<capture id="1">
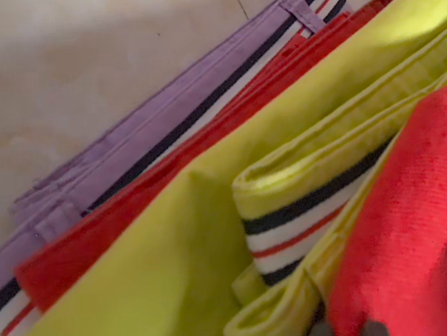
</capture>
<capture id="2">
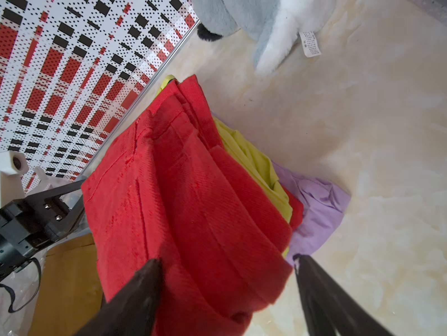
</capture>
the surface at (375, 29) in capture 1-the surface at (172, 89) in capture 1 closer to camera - the surface at (375, 29) in capture 1
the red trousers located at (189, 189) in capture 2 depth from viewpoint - 123mm
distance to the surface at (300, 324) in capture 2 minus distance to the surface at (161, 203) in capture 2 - 82mm
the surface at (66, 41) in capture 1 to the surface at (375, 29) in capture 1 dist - 132mm
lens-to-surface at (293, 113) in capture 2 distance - 244mm
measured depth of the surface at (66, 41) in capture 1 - 197mm
